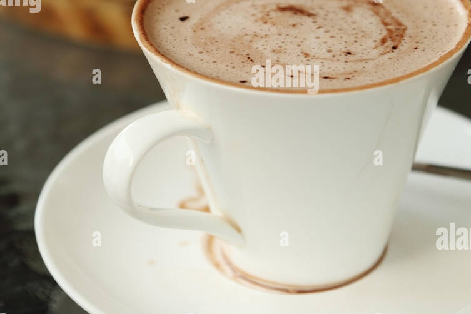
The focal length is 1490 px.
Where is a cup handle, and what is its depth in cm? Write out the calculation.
Location: (132, 159)
Opposite edges: (125, 127), (238, 246)
Apparent span = sqrt((238 - 125)^2 + (246 - 127)^2) = 164 px
Actual span: about 4.3 cm
Distance from the camera = focal length * actual span / apparent span = 1490 * 4.3 / 164 = 39.1 cm
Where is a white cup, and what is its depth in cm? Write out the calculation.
Location: (286, 161)
Opposite edges: (104, 169), (414, 153)
Apparent span = sqrt((414 - 104)^2 + (169 - 153)^2) = 310 px
Actual span: about 8.4 cm
Distance from the camera = focal length * actual span / apparent span = 1490 * 8.4 / 310 = 40.4 cm
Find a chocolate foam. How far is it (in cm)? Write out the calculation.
Location: (307, 17)
Opposite edges: (145, 17), (466, 19)
Apparent span = sqrt((466 - 145)^2 + (19 - 17)^2) = 321 px
Actual span: about 9.2 cm
Distance from the camera = focal length * actual span / apparent span = 1490 * 9.2 / 321 = 42.7 cm
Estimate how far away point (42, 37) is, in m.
0.626
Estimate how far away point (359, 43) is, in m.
0.413
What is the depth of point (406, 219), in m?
0.451
